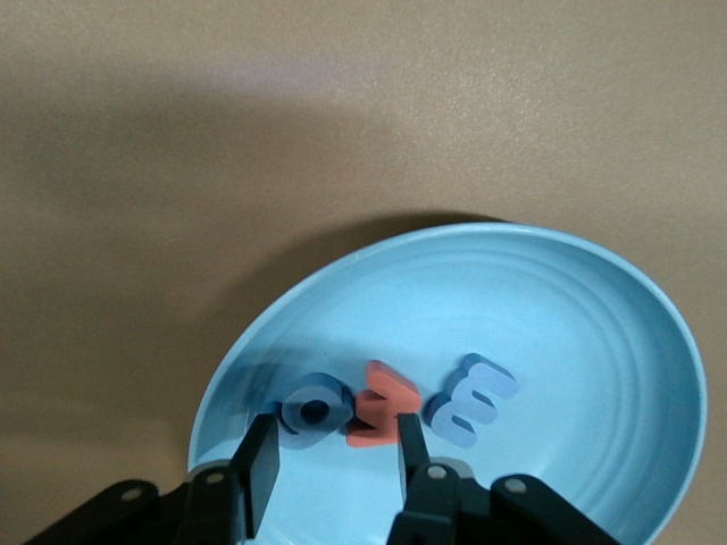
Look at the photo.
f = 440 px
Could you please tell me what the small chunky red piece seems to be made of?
Foam, by the look of it
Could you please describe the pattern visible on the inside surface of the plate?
Faint concentric rings
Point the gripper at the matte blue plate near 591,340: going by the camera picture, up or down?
up
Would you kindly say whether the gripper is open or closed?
Open
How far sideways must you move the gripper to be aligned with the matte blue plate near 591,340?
4.0 in to the right
